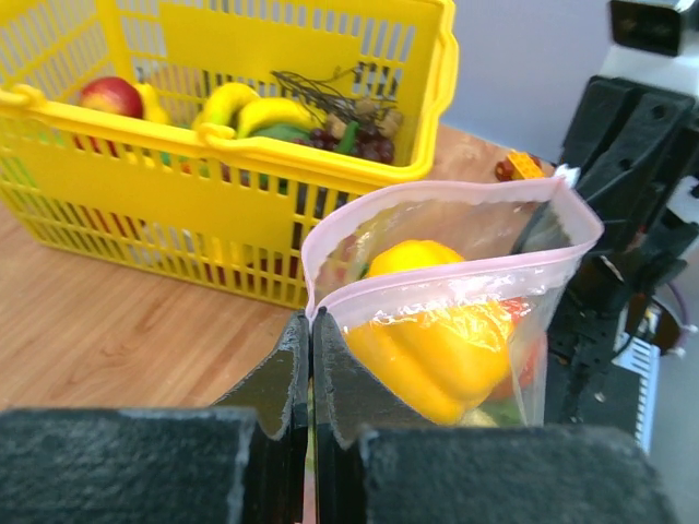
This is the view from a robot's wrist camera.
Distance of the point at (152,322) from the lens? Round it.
49 cm
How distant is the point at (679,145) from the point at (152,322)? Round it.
47 cm
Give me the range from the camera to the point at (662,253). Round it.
47 cm
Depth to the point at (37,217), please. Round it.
47 cm
